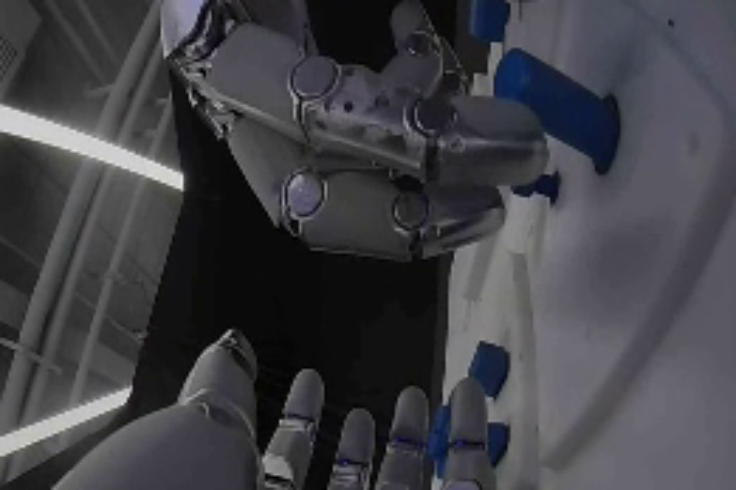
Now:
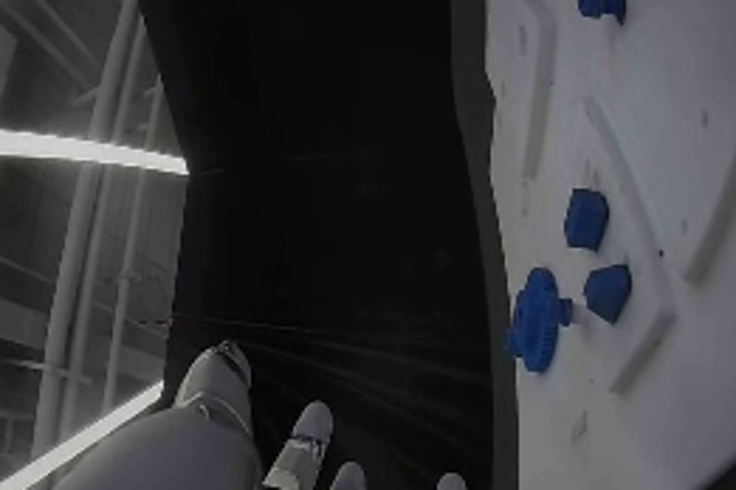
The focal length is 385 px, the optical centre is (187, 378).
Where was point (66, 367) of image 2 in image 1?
[39, 352]
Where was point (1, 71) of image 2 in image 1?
[20, 47]
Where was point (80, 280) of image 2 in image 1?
[65, 270]
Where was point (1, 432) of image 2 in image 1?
out of view
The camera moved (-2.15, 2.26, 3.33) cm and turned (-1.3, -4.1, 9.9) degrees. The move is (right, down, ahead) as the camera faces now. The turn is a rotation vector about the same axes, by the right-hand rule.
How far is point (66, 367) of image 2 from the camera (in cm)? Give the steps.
Match in image 1: (39, 352)
Lens distortion: small
Without the rotation = (39, 352) rotated by (1.3, 4.1, -9.9) degrees = (67, 367)
Disparity in x = 67 - 66 = 1 px, too small to triangulate
Estimated depth ≈ 230.2 cm
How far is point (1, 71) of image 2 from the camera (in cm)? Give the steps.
Match in image 1: (20, 47)
Lens distortion: too large to triangulate
Estimated depth ≈ 199.0 cm
